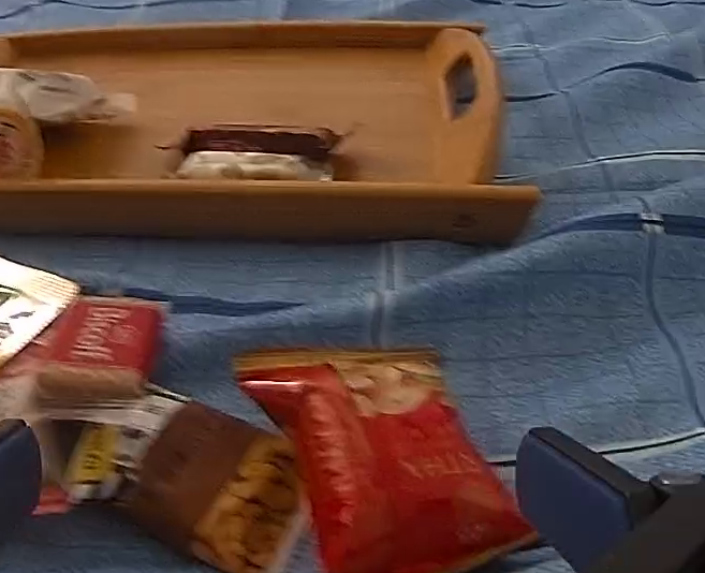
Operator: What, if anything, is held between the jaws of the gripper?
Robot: Nothing appears to be held.
Operator: Let me know the depth of the red bag seen at [395, 476]. Measure in inches. Answer in JSON.
Robot: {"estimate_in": 7.2}
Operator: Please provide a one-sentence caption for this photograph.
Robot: A wooden tray and an assortment of packaged items rest on a patterned cloth in front of a gripper.
Operator: what depth is the point seen at [261, 141] at
Measure in inches. Answer in JSON.
Robot: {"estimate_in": 14.4}
Operator: is the brown packet seen at [223, 498] nearer to camera compared to the wooden tray seen at [502, 208]
Answer in JSON.
Robot: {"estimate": true}
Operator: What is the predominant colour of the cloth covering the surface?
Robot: The cloth is predominantly blue.
